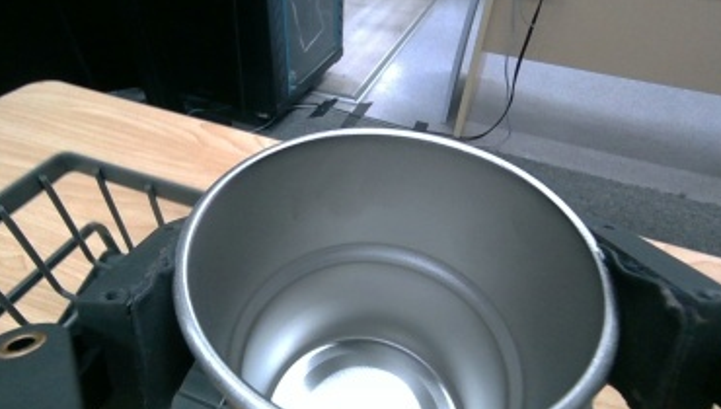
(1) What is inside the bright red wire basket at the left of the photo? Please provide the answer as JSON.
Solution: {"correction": "The wire basket at the left is not bright red; it is dark grey or black.", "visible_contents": null}
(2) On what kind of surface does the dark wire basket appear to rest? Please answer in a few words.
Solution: A light wood-grain tabletop
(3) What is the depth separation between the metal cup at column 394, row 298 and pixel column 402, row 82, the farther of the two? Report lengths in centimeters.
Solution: 180.2 centimeters
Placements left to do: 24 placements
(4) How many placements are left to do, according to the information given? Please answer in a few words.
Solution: 24 placements
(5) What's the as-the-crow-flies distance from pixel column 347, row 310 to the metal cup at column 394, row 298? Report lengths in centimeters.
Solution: 1.5 centimeters
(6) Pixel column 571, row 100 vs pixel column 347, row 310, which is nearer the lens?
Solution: pixel column 347, row 310
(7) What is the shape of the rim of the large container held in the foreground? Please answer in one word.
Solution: Round
